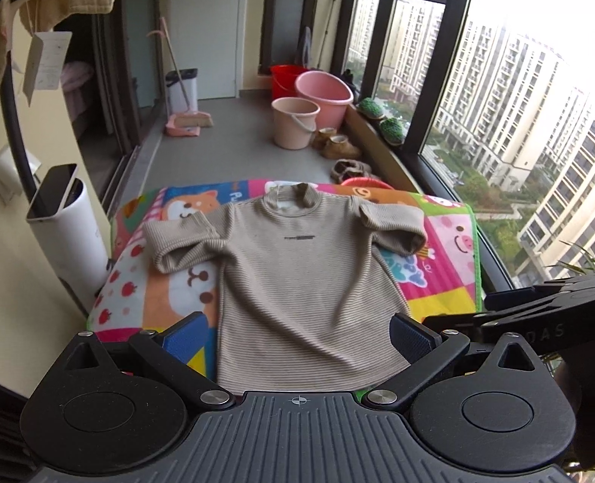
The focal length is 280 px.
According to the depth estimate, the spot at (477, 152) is 1.05 m from the camera.
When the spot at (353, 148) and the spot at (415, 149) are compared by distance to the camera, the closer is the spot at (415, 149).
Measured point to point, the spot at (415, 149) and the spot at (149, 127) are 1.75 m apart.
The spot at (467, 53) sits 0.90 m from the camera.
